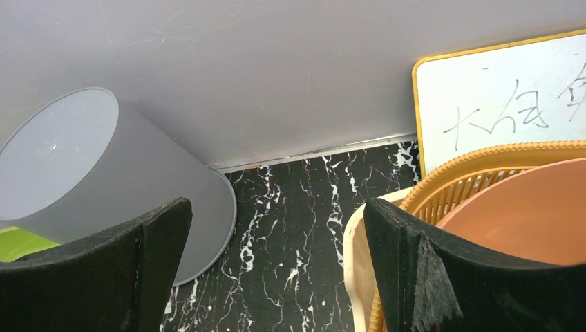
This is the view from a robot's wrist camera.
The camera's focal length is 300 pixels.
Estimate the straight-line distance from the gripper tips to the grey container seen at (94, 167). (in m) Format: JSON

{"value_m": 0.274}

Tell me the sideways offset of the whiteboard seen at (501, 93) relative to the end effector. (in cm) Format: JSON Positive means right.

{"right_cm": 29.9}

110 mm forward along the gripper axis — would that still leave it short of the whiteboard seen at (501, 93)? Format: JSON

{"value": true}

